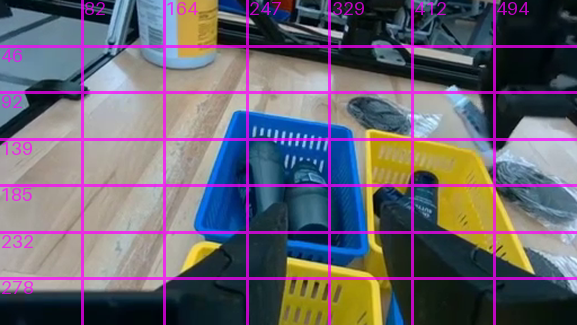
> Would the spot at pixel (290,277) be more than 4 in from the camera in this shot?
Yep.
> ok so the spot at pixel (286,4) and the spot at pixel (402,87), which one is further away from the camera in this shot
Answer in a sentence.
Checking the spot at pixel (286,4) against the spot at pixel (402,87), the farther from the camera turns out to be the spot at pixel (286,4).
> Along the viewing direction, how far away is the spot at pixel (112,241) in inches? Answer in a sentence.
The spot at pixel (112,241) appears at a camera distance of 11.0 in.
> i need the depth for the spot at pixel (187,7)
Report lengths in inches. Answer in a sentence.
The range from the camera to the spot at pixel (187,7) is 18.5 in.
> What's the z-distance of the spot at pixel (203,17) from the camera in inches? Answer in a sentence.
The spot at pixel (203,17) appears at a camera distance of 19.4 in.
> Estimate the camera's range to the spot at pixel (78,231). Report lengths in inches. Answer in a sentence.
From the lens, the spot at pixel (78,231) is about 11.2 in away.
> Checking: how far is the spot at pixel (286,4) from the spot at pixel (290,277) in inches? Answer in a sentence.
The real-world distance between the spot at pixel (286,4) and the spot at pixel (290,277) is approximately 97.9 in.
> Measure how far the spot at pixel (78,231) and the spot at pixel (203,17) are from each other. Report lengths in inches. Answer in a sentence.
The distance from the spot at pixel (78,231) to the spot at pixel (203,17) is 12.9 in.
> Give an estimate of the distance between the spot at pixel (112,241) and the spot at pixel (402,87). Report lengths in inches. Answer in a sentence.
A straight line from the spot at pixel (112,241) to the spot at pixel (402,87) would be 18.7 in long.
